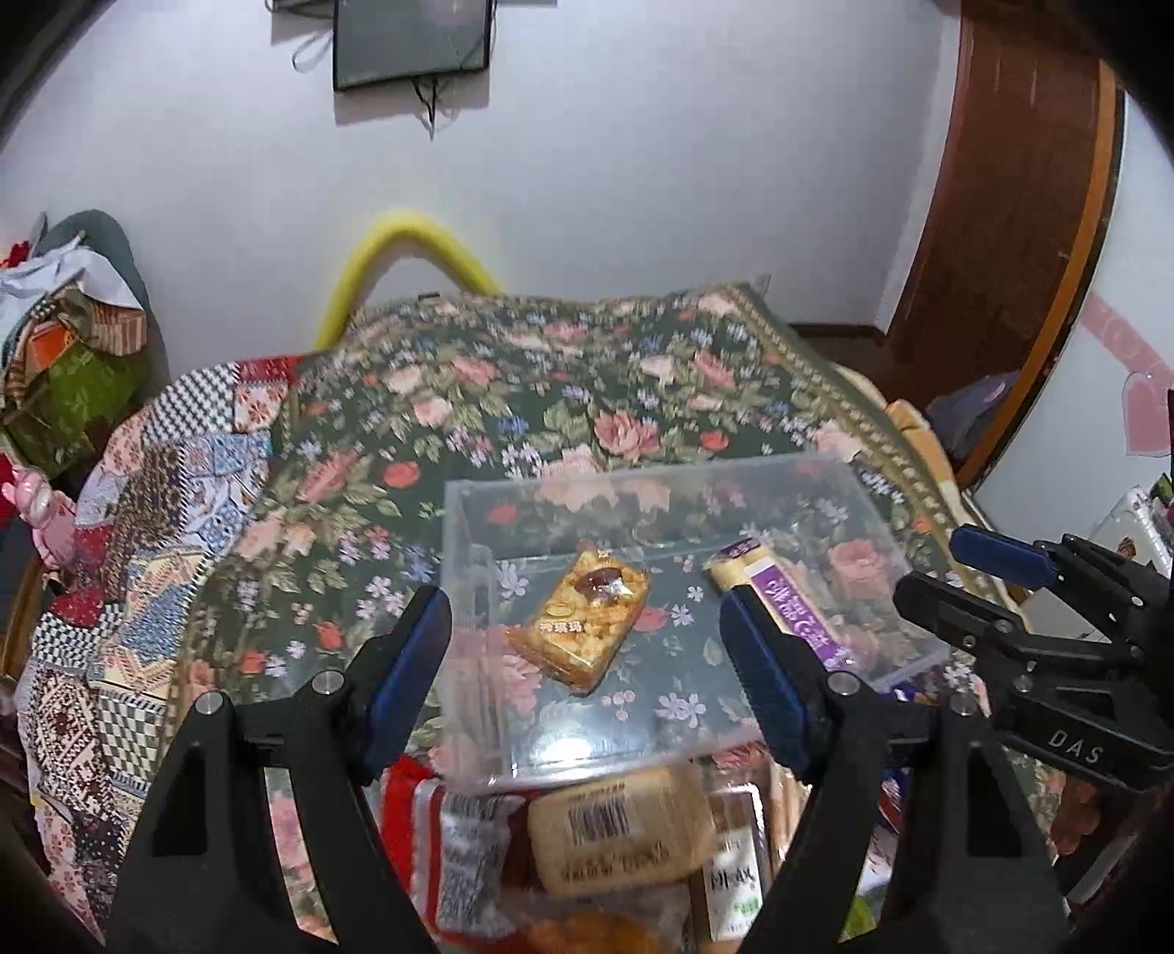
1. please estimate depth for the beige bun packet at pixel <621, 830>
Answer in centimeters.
Close to 14.4 cm.
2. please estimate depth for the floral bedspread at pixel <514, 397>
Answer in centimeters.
Close to 38.3 cm.
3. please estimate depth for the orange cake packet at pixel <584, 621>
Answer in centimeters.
Close to 23.2 cm.
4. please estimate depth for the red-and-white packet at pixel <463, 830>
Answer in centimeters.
Close to 15.4 cm.
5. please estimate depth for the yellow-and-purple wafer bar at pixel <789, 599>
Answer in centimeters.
Close to 25.1 cm.
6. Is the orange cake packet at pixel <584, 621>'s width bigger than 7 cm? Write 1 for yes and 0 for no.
0
